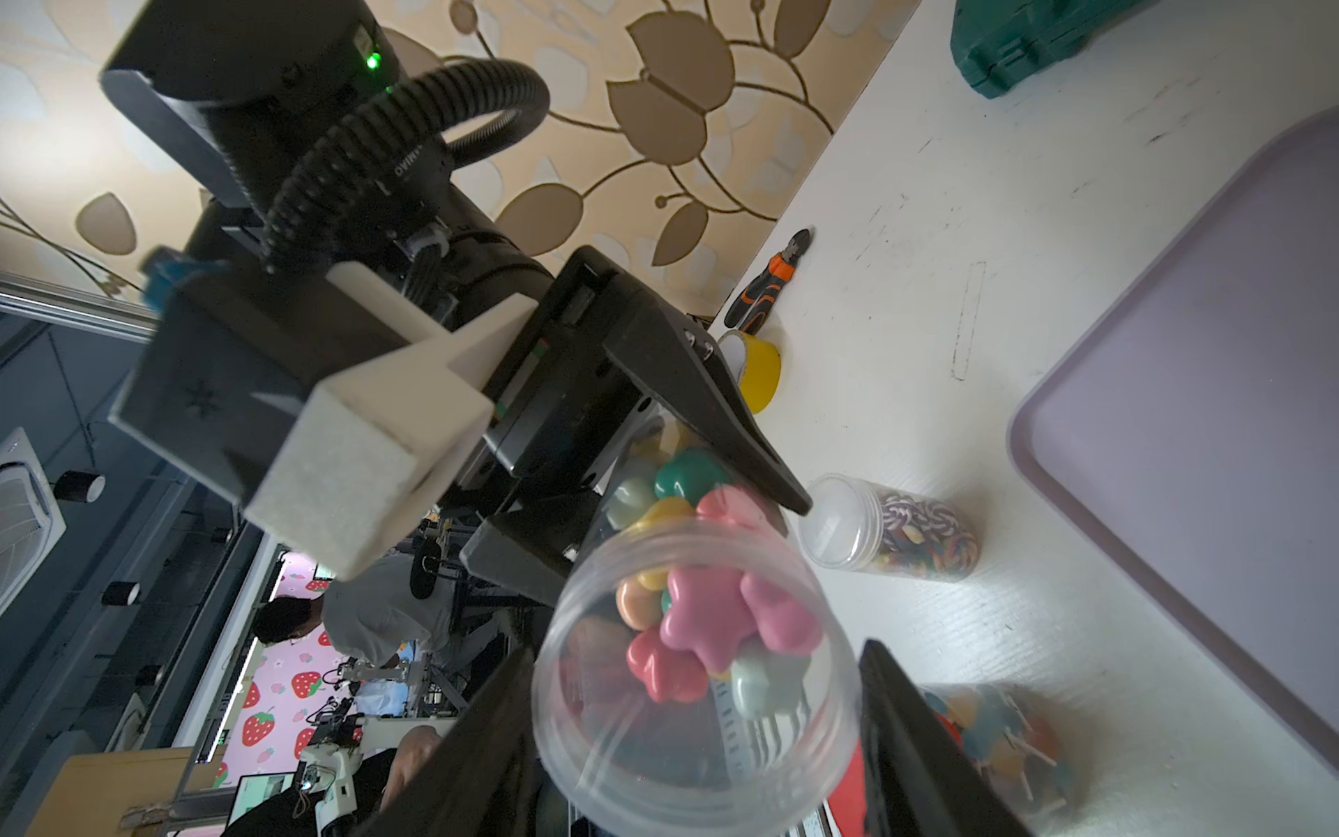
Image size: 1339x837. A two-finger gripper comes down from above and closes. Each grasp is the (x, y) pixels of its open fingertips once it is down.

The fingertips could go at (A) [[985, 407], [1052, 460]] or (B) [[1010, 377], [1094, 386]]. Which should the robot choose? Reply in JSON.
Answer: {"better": "B", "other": "slips"}

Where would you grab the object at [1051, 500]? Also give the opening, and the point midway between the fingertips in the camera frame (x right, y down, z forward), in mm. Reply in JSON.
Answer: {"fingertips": [[1028, 370], [1091, 375]], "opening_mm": 35, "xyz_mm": [239, -22, 297]}

